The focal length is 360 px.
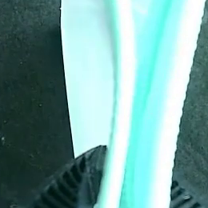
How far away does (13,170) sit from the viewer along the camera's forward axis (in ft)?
0.832

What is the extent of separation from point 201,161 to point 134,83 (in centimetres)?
18.8

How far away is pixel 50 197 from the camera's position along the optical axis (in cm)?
10.4

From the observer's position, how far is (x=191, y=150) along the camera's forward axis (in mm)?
269

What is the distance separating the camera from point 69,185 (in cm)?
11.1

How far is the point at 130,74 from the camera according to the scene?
0.338 ft

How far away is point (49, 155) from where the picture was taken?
9.98 inches

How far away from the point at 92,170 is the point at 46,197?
0.062 feet

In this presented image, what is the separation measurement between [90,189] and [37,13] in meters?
0.176

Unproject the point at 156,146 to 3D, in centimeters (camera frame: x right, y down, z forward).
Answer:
(1.3, 1.1, 9.2)

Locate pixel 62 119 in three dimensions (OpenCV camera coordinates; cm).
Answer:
(-2.8, 1.1, 25.4)

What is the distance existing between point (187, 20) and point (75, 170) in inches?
2.35

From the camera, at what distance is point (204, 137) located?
270 millimetres

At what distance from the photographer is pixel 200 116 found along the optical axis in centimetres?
26.9

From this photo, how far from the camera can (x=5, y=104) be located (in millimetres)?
255

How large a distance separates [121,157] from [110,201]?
12mm

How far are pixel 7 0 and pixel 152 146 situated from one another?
0.199m

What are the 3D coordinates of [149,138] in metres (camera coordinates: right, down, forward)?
(0.012, 0.009, 0.094)
